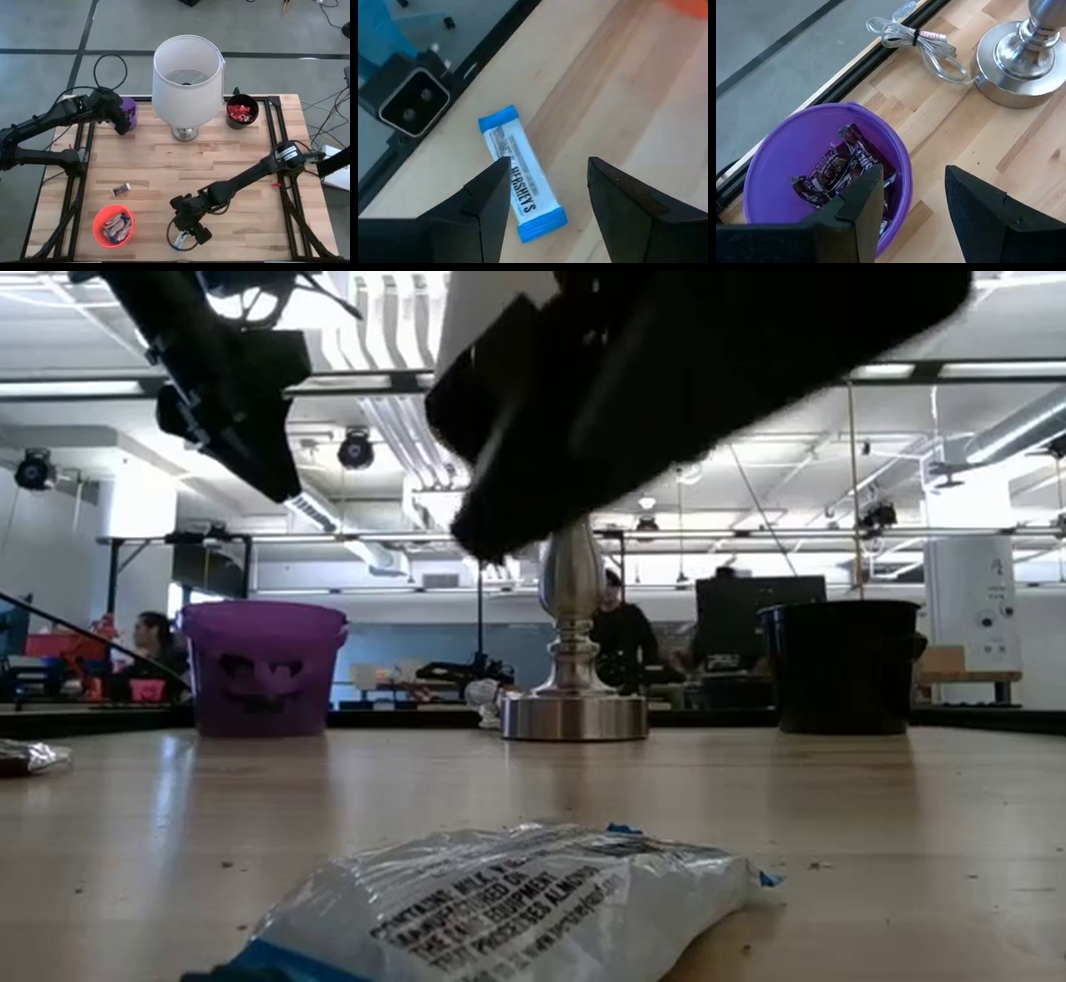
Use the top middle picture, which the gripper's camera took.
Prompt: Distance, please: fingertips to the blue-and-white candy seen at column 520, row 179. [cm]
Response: Approx. 5.7 cm

